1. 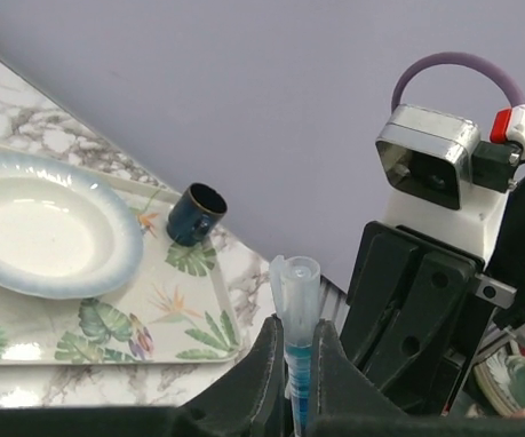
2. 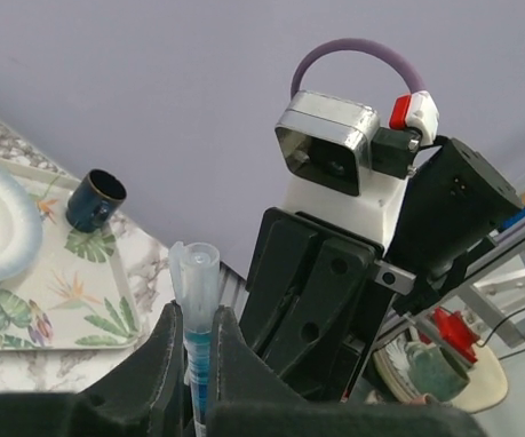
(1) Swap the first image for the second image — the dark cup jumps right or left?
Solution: left
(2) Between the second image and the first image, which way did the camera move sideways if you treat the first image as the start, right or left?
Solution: right
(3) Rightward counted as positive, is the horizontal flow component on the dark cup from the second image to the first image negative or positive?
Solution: positive
